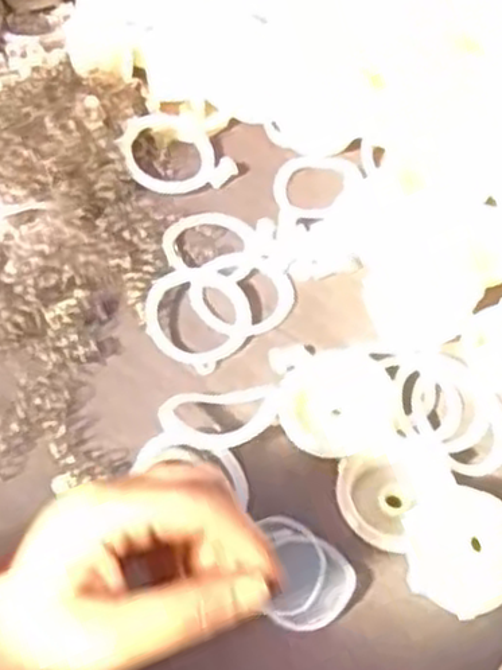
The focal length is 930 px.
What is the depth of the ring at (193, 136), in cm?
54.1
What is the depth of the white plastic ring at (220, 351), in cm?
48.0
